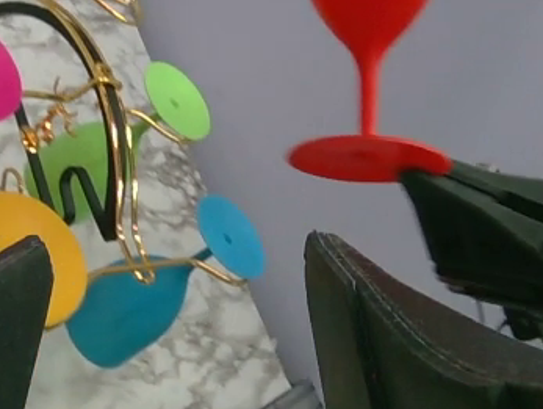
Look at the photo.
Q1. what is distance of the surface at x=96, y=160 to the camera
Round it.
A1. ~42 cm

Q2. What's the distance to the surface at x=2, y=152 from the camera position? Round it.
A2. ~68 cm

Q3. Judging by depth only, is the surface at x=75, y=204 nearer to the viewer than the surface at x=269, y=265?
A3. yes

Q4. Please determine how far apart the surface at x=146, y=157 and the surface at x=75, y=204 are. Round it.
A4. ~49 cm

